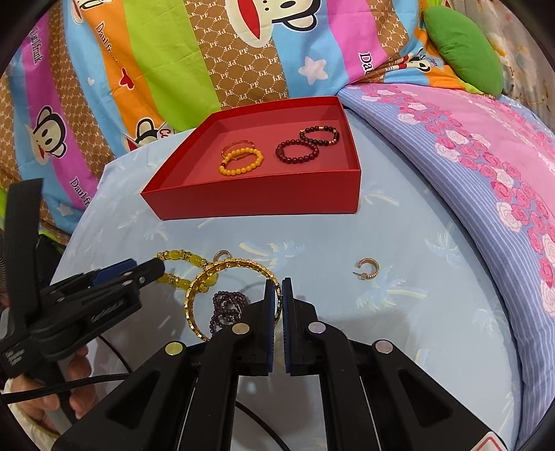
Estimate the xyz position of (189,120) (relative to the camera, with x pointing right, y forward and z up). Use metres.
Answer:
(-0.194, 0.397, 0.246)

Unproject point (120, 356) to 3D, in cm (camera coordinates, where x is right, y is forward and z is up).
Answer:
(-15.4, 14.2, -12.0)

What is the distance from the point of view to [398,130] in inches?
8.86

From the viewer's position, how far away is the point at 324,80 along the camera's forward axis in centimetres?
34.6

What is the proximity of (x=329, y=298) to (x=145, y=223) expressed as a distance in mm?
256

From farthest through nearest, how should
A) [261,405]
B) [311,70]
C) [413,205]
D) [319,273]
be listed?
1. [311,70]
2. [413,205]
3. [319,273]
4. [261,405]

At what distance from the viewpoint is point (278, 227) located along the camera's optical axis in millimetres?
205

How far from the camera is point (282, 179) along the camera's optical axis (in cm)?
17.6

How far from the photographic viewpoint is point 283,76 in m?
0.330

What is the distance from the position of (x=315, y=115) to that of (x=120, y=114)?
0.465 m

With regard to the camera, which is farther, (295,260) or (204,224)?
(204,224)

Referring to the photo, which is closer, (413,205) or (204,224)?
(413,205)

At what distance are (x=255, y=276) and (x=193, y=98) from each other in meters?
0.399

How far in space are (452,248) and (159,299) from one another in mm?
279

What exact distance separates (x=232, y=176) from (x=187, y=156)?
0.093 metres

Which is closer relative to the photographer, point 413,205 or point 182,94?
point 413,205

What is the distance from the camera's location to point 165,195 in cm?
21.0

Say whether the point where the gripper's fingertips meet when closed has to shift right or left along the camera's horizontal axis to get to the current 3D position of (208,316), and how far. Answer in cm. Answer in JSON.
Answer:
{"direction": "left", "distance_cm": 5.8}

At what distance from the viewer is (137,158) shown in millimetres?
409

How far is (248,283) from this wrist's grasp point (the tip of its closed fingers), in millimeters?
51

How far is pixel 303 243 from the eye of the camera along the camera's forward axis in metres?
0.188

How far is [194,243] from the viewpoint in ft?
0.703

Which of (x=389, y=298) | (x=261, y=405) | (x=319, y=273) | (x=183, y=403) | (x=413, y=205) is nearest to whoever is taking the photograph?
(x=183, y=403)

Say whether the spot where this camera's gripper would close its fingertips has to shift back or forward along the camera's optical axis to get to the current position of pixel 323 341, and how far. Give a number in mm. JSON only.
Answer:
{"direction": "back", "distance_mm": 60}

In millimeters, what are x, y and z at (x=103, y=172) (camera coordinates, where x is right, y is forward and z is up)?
(-500, 445, 175)

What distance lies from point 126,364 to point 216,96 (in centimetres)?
46.0

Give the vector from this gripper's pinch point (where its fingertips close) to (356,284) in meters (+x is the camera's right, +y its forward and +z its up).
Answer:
(0.058, 0.024, -0.003)
